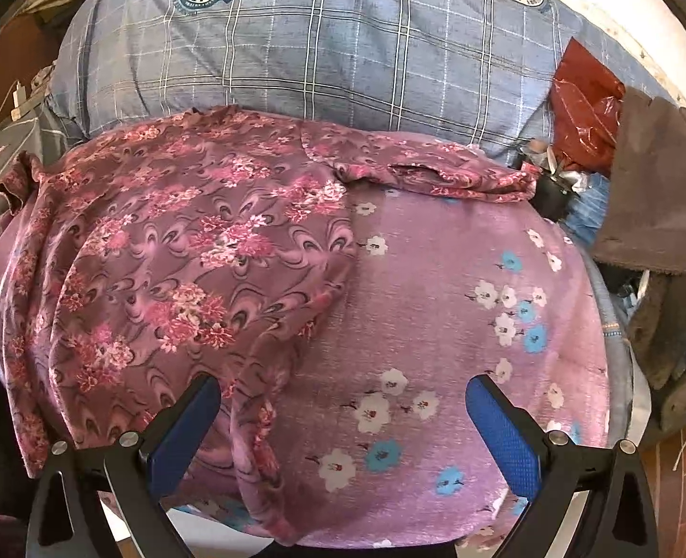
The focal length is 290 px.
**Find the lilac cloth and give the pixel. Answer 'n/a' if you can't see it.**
(x=436, y=307)

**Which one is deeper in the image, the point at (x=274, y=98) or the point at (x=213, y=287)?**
The point at (x=274, y=98).

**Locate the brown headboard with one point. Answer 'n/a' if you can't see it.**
n/a

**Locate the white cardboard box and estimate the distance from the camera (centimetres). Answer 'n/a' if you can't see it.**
n/a

